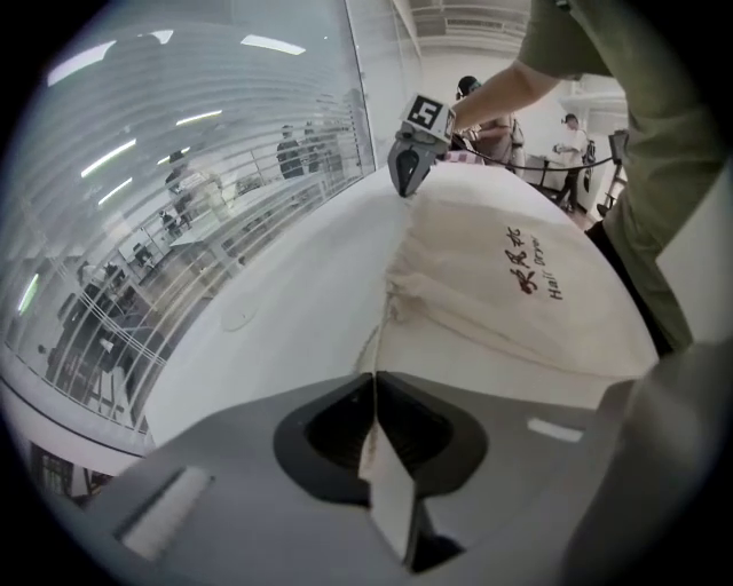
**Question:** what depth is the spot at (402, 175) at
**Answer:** From the lens, the spot at (402, 175) is about 31.2 centimeters away.

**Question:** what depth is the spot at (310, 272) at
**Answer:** From the lens, the spot at (310, 272) is about 22.9 centimeters away.

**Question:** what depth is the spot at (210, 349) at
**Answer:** From the lens, the spot at (210, 349) is about 16.3 centimeters away.

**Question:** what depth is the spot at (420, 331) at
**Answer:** From the lens, the spot at (420, 331) is about 14.8 centimeters away.

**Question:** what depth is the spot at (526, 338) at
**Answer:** From the lens, the spot at (526, 338) is about 12.6 centimeters away.

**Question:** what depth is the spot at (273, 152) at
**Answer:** From the lens, the spot at (273, 152) is about 27.9 centimeters away.

